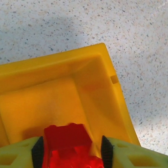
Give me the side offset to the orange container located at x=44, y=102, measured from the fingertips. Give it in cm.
left 3.5 cm
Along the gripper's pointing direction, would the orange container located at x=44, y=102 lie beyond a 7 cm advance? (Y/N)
Y
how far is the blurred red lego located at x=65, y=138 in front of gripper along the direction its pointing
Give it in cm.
2.3 cm
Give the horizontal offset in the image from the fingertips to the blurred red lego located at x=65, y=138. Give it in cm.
left 0.6 cm
